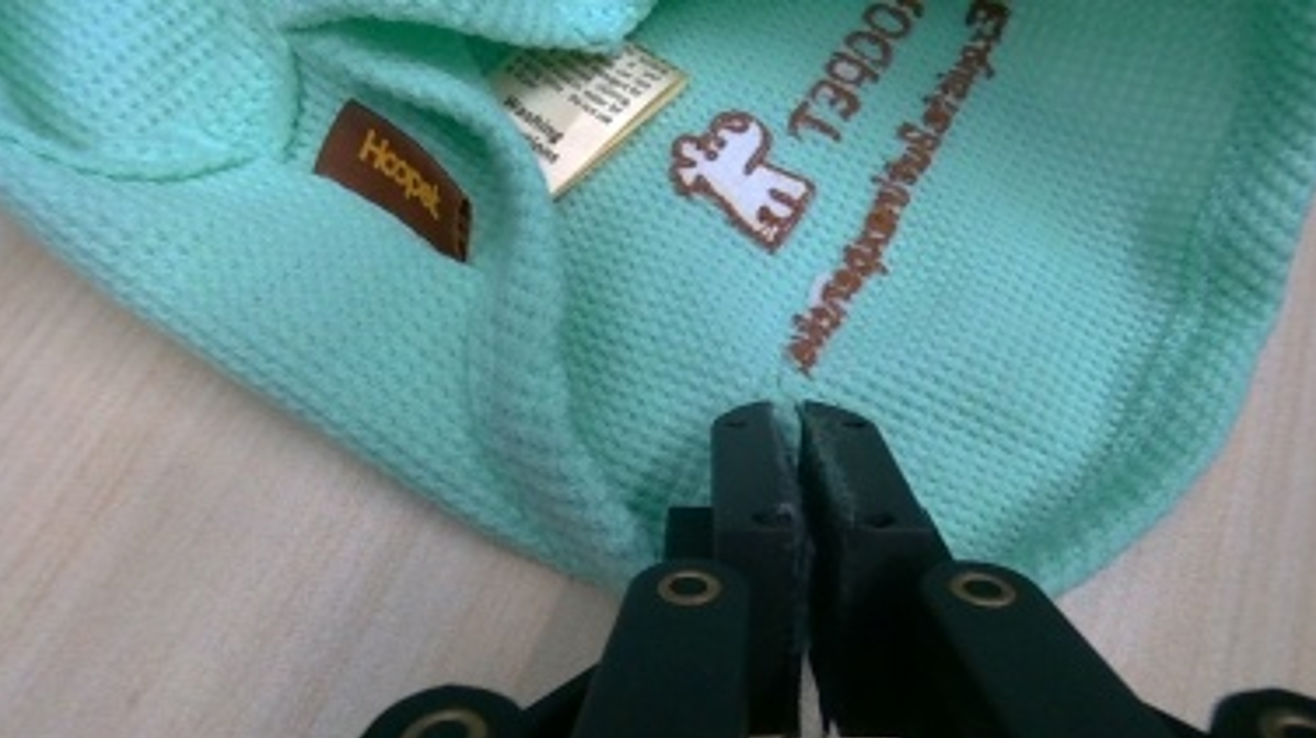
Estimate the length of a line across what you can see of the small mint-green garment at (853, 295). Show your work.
Physical size ≈ 15.8 cm
Endpoints: (113, 295), (1282, 295)
Size in the image = 1282 − 113 = 1169 px
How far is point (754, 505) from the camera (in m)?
0.078
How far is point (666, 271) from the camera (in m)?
0.105
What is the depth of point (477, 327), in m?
0.096
